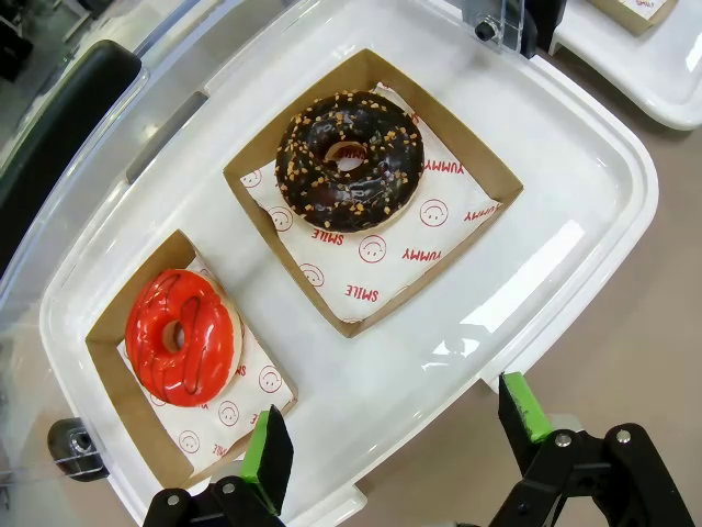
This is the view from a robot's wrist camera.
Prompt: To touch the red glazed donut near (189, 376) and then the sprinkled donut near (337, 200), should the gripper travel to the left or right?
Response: right

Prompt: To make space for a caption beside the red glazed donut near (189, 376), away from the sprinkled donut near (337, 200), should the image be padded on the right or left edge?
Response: left

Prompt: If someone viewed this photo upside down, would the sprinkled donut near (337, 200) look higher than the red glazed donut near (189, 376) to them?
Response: no

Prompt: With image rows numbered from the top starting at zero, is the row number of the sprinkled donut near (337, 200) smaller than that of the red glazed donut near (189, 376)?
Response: yes

